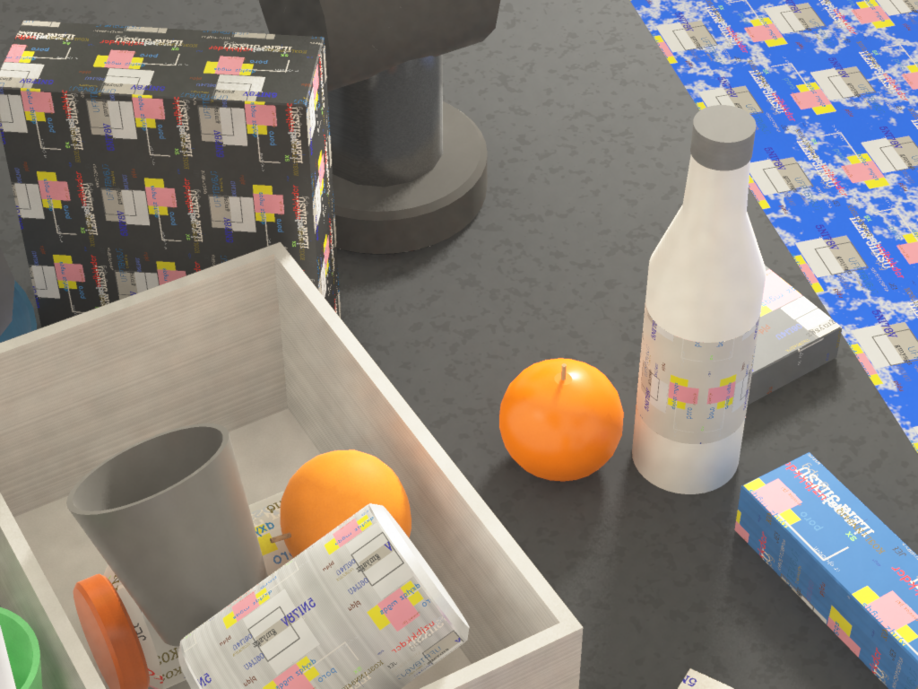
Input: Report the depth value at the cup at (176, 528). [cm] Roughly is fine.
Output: 83 centimeters.
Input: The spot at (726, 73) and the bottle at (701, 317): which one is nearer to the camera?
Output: The bottle at (701, 317).
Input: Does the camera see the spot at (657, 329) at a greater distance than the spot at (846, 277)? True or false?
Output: False.
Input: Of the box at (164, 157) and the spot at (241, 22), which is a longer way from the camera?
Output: The spot at (241, 22).
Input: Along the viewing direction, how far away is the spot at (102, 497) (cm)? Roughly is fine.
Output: 88 centimeters.
